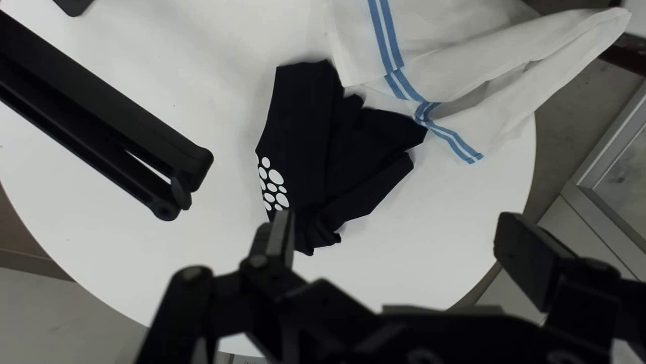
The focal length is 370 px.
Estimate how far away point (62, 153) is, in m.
0.632
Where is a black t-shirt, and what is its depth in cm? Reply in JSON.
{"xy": [303, 136], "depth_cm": 55.1}
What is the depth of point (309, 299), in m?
0.093
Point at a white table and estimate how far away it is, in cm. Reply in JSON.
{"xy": [222, 76], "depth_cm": 54.6}
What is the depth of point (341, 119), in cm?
54.5
